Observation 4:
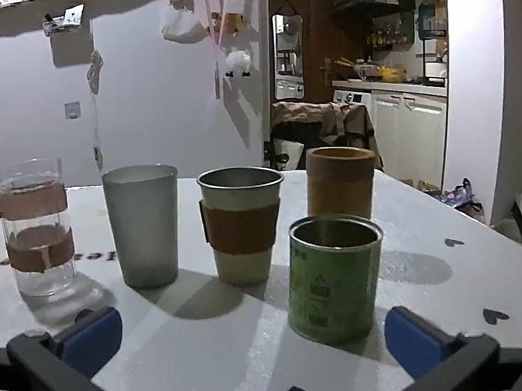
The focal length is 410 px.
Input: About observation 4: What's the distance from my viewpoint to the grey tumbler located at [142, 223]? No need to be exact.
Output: 371 mm
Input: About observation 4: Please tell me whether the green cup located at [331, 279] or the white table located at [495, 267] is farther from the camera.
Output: The white table
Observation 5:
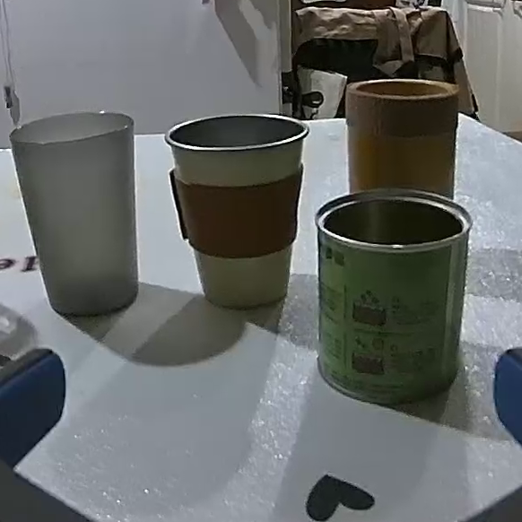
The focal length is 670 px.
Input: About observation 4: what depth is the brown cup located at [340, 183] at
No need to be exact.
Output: 397 mm
